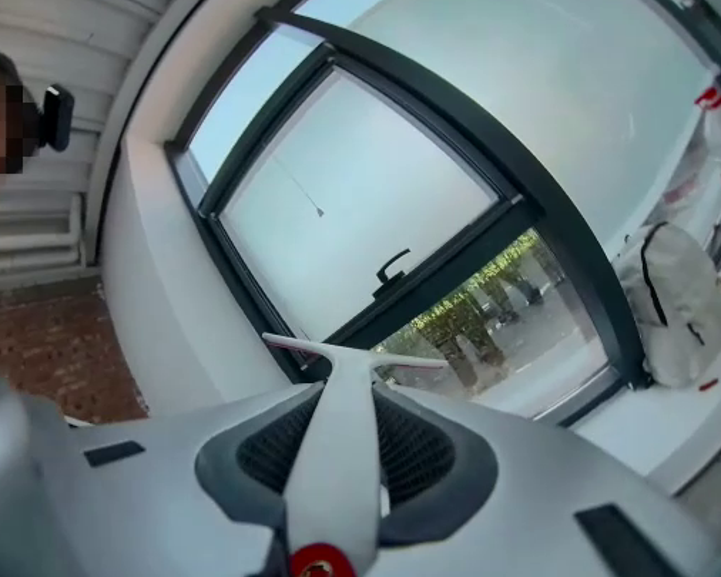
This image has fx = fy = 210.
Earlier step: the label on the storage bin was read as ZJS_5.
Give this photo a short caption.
Robot gripper near a dark-framed window
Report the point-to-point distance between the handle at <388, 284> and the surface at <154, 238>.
approximately 86.2 cm
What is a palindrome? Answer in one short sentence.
A palindrome is a word or phrase that reads the same forwards and backwards.
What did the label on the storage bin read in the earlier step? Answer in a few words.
It read ZJS_5
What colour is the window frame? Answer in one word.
Black
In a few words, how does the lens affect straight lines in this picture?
Wide-angle distortion makes them curve
